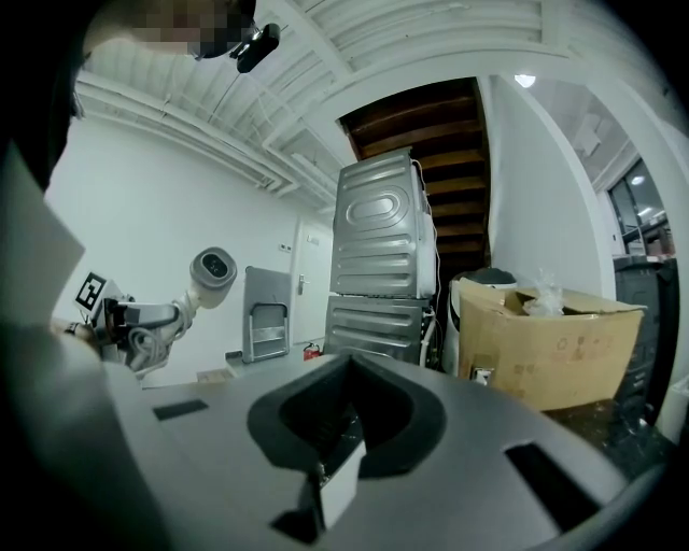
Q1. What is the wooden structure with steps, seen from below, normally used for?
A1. Walking between floors

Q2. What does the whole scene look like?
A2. It is a wide fisheye view of a white-walled indoor space with exposed beams and pipes on the ceiling. Two metal-backed appliances are stacked beneath the underside of a wooden staircase, with an open box on the right and a robotic arm on the left. Part of a person's head shows at the top left, and a grey surface with a dark opening fills the foreground.

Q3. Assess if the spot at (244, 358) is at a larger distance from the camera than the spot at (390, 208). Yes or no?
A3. Yes.

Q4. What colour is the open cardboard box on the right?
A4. Tan brown

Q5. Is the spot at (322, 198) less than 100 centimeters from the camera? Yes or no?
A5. No.

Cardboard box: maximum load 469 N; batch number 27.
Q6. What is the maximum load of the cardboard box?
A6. 469 N

